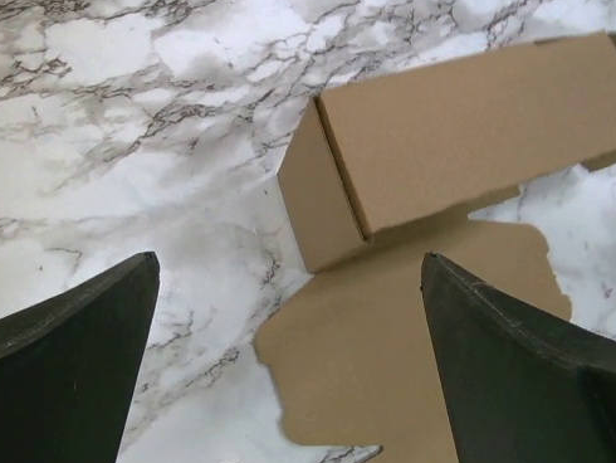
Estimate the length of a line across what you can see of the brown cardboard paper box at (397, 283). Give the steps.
Actual size ≈ 23.1 cm
Endpoints: (295, 441), (556, 40)
Size in pixels = sqrt((556 - 295)^2 + (441 - 40)^2) = 478 px
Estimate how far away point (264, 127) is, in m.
0.289
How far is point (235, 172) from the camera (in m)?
0.279
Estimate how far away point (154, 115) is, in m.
0.277
